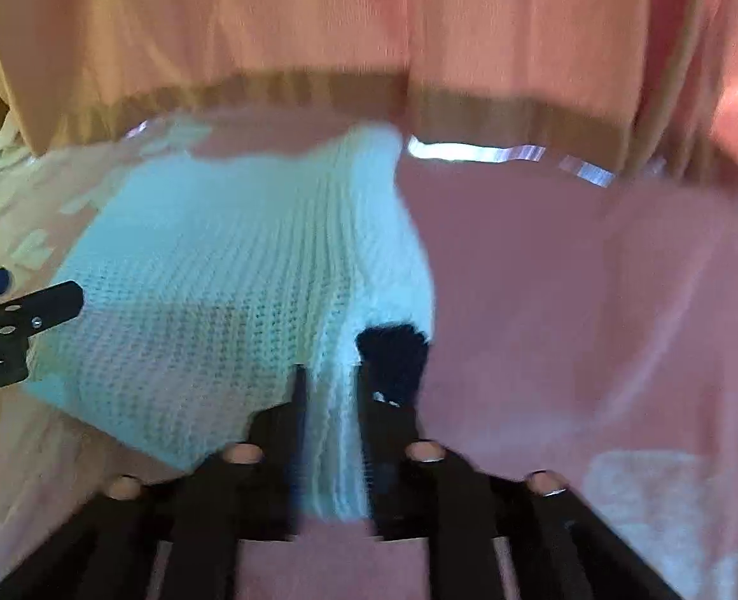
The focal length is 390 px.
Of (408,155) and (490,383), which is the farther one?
(408,155)

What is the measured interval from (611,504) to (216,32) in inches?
23.99

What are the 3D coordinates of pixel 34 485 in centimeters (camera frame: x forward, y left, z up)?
(15.9, 20.4, -12.3)

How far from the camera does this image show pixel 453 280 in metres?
0.282

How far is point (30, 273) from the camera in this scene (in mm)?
289

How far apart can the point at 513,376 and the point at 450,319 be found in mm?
57

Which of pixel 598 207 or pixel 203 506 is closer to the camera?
pixel 203 506

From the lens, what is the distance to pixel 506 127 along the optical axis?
39.8cm

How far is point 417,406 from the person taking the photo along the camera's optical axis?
21.7 centimetres

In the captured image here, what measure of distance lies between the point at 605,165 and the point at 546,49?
149mm

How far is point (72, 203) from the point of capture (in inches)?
14.54

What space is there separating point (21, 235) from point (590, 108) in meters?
0.680

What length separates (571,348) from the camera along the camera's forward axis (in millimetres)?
238

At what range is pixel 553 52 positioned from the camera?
1.049ft

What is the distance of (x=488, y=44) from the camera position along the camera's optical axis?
1.074ft

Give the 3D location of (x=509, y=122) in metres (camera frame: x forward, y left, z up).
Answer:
(0.393, -0.163, 0.196)

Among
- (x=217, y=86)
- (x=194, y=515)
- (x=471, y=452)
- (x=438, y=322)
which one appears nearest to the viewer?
(x=194, y=515)

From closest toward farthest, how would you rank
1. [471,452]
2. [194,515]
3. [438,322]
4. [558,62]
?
[194,515] < [471,452] < [438,322] < [558,62]

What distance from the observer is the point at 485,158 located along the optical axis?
1.349ft

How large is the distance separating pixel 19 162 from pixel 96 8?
353mm

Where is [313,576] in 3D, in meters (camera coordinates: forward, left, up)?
(0.151, 0.022, -0.131)

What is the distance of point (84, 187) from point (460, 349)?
47.8 cm

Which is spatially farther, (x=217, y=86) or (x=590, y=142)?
(x=217, y=86)
